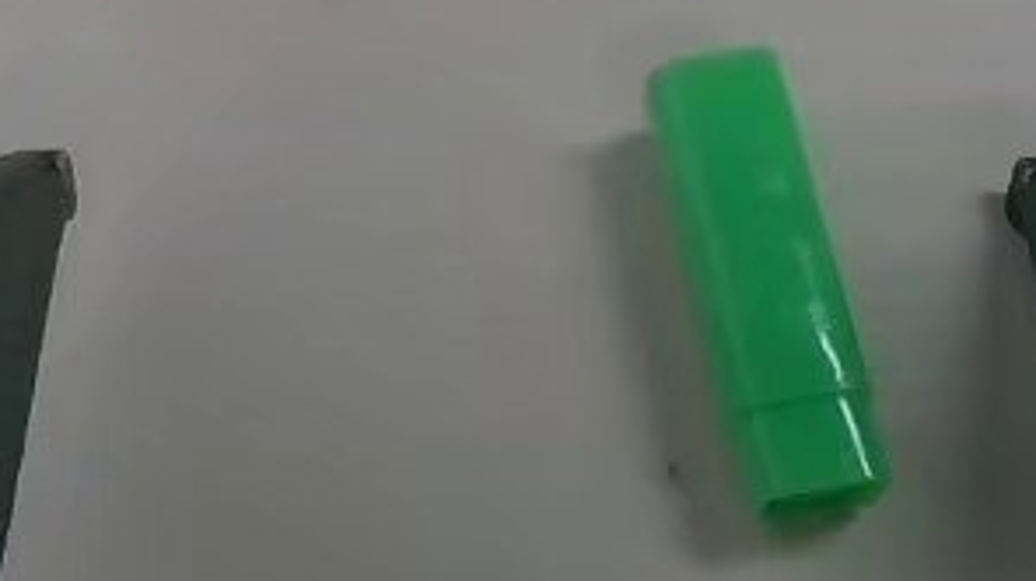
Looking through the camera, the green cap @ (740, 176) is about 9.5 centimetres away.
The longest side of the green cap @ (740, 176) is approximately 3.2 centimetres.
